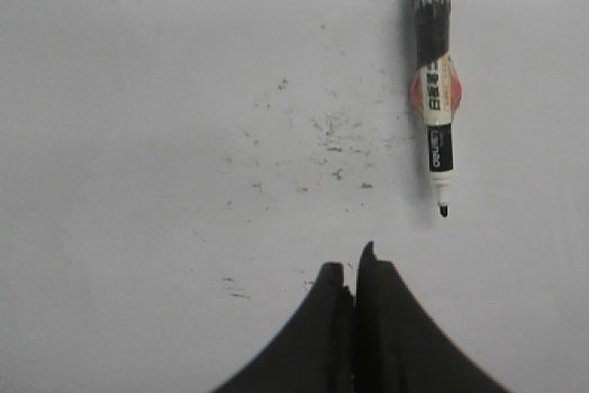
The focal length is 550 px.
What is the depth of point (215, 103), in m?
0.327
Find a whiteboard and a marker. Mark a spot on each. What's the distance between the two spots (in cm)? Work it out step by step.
Whiteboard: pixel (210, 136), depth ~ 33.3 cm
Marker: pixel (435, 91), depth ~ 30.0 cm
Gap across the image ~ 13.2 cm
Depth gap = 33.3 - 30.0 = 3.3 cm
Straight-line distance = sqrt(gap across the image**2 + depth gap**2) = sqrt(13.2**2 + 3.3**2) = 13.6 cm
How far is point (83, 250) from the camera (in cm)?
35.5
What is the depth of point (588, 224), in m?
0.353
